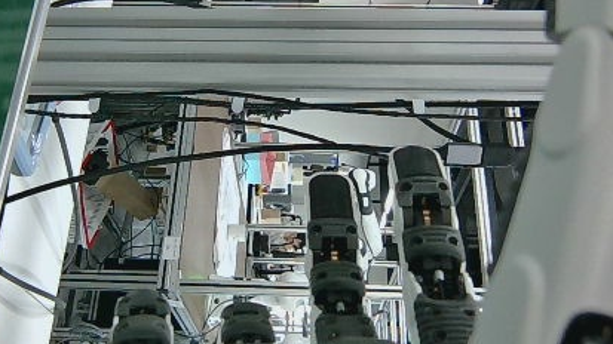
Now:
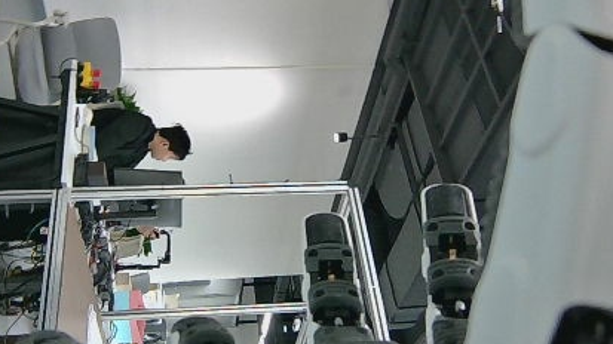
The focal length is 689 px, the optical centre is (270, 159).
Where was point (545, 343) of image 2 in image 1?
on the gripper
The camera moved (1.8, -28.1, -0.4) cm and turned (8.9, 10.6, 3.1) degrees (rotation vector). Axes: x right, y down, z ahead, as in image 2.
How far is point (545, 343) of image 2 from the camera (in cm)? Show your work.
Match in image 1: it moves with the camera, so can't triangulate
Estimated depth ≈ 8.4 cm
